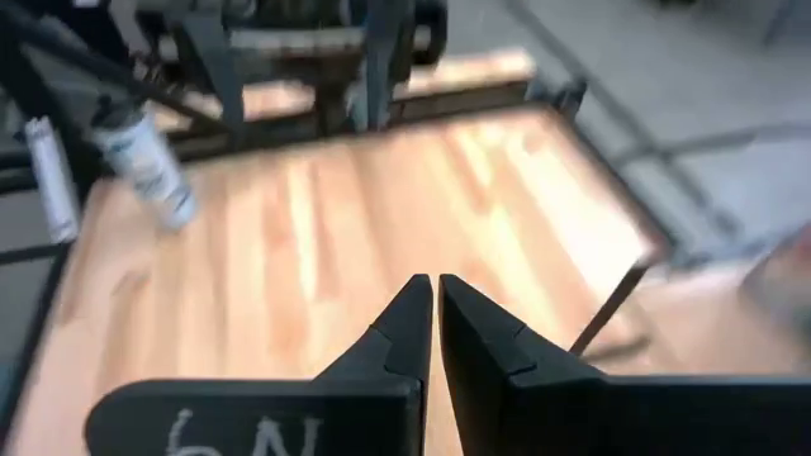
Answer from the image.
What would you say the width of the white can seen at column 131, row 141 is? Reply in plain English. The white can seen at column 131, row 141 measures 2.3 inches across.
What's your best estimate of how long the white can seen at column 131, row 141 is? Reply in plain English. End to end, the white can seen at column 131, row 141 spans about 6.3 inches.
Work out how far the white can seen at column 131, row 141 is from the camera's viewpoint. Reply in plain English. Measured from the camera, the white can seen at column 131, row 141 is 17.2 inches away.
